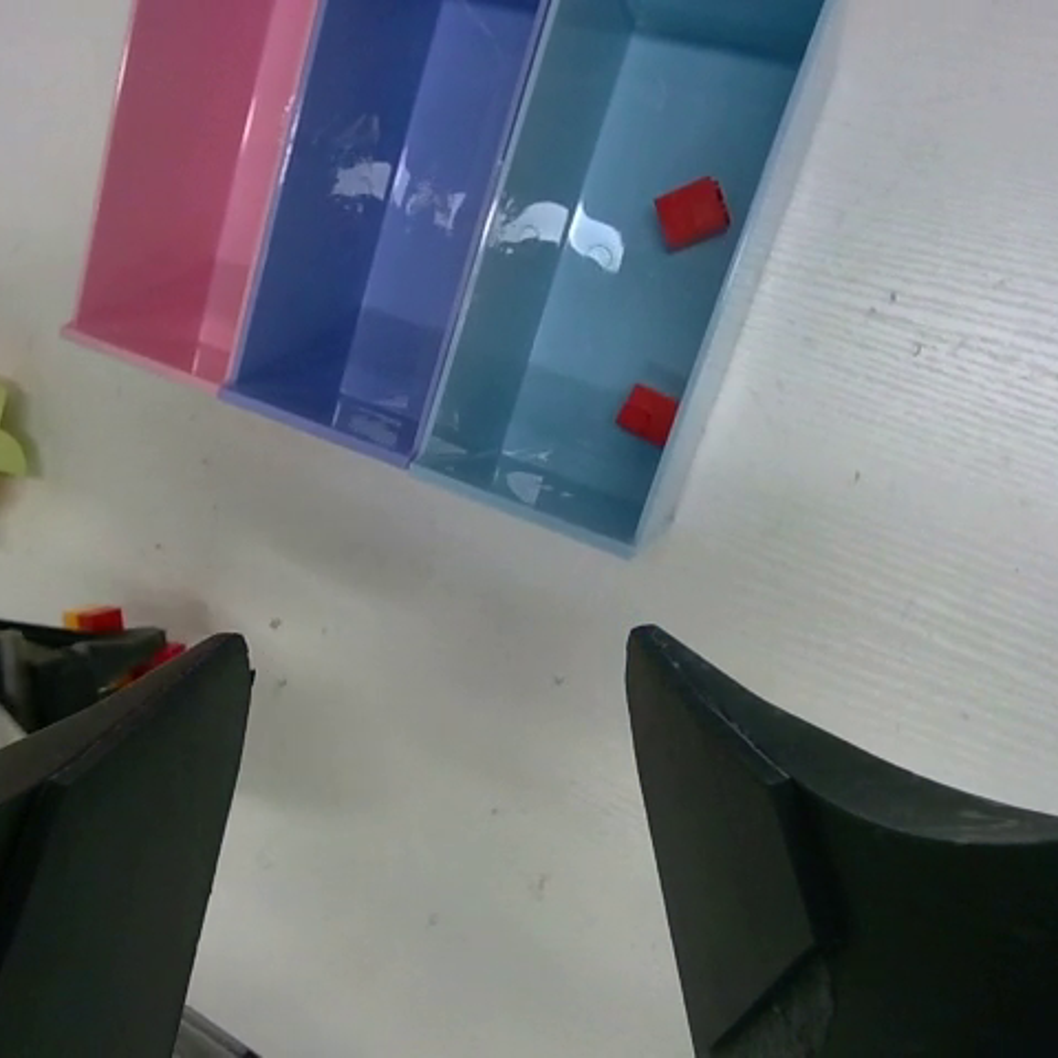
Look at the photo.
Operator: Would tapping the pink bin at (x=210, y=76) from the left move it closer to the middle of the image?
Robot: yes
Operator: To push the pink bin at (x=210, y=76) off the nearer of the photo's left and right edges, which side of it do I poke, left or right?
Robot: right
